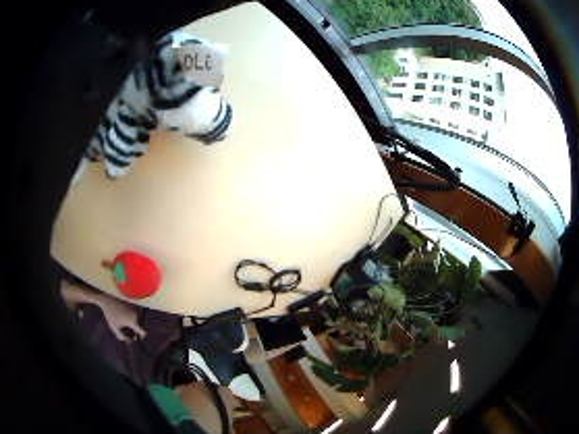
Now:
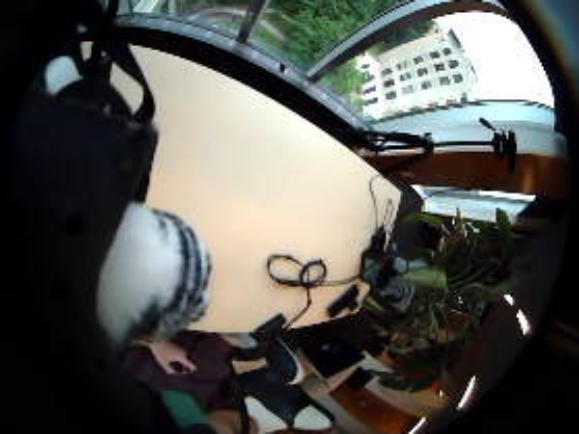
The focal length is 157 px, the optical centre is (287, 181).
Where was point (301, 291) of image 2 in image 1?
[268, 294]
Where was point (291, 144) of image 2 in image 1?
[315, 130]
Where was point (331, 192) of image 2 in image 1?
[338, 202]
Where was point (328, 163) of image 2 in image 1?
[350, 167]
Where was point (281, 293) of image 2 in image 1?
[246, 293]
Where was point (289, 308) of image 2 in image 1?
[250, 304]
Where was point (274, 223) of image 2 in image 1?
[259, 229]
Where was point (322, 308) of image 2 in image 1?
[284, 306]
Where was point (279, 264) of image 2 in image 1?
[250, 269]
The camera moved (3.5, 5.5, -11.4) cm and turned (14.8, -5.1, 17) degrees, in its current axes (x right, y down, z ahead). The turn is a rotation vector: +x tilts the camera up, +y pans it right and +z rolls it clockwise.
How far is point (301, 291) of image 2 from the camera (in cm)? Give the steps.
In image 1: (268, 294)
Lens distortion: too large to triangulate
Depth by eye ≈ 37.2 cm
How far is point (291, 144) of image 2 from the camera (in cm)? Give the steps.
In image 1: (315, 130)
Lens distortion: small
With the camera's turn undone = (315, 130) rotated by (-14.8, 5.1, -17) degrees = (318, 164)
Disparity in x = 318 - 291 = 27 px
Pixels from centre = 318 - 287 = 31 px
Depth = (focal length × move right - pixels from centre × move ahead) / disparity = (157 × 3.5 - 31 × (-11.4)) / 27 = (549.5 - (-353.4)) / 27 = 902.9 / 27 = 33.4 cm
